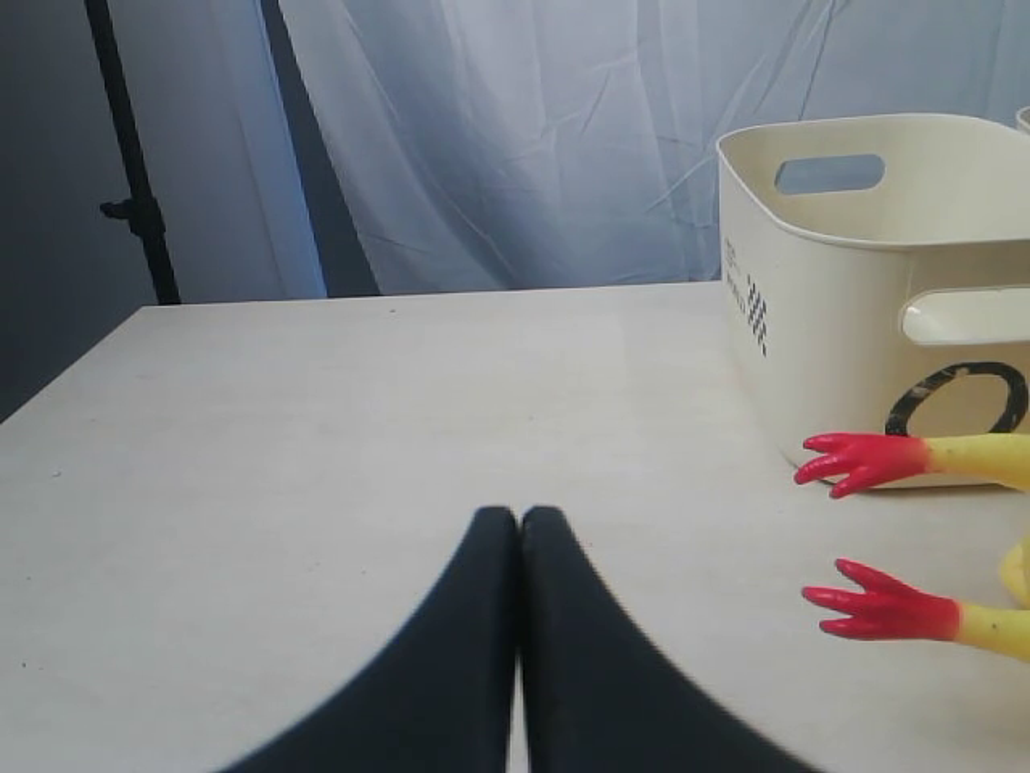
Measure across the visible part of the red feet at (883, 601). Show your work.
Real size ≈ 2.0 cm
Endpoints: (870, 640), (891, 579)
Size in the image = √((891 − 870)² + (640 − 579)²) = 65 px
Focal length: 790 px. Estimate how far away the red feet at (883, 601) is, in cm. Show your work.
Distance = focal length × real size / size in the image = 790 × 2.0 / 65 = 24.3 cm
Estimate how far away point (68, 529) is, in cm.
45.6
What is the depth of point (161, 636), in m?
0.38
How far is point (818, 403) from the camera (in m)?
0.40
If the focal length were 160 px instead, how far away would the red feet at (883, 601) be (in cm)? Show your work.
Distance = focal length × real size / size in the image = 160 × 2.0 / 65 = 4.9 cm
